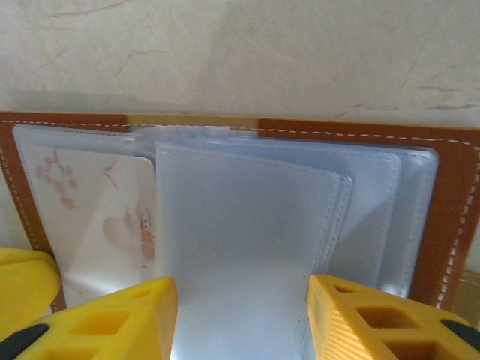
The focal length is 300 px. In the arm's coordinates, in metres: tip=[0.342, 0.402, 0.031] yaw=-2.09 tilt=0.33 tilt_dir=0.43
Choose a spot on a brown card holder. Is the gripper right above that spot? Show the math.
Brown card holder: pixel (454, 211)
Going straight down, the gripper lands at: (245, 282)
Offset right in the image ≈ 0.056 m
Offset up in the image ≈ 0.030 m
Image right, in the arm's axes = (cos(yaw), sin(yaw)) = (cos(-2.09), sin(-2.09)) = (-0.496, -0.868)
Image up, in the arm's axes = (-sin(yaw), cos(yaw)) = (0.868, -0.496)
Move = offset right · image right + offset up · image up = 0.056 · (-0.496, -0.868) + 0.030 · (0.868, -0.496) = (-0.002, -0.063) m
Goal = tip + move = (0.342, 0.402) + (-0.002, -0.063) = (0.340, 0.339) m
Distance to move = √((-0.002)² + (-0.063)²) = 0.063 m
Lined up (within 0.02 m)? 0.063 ≥ 0.02, so no
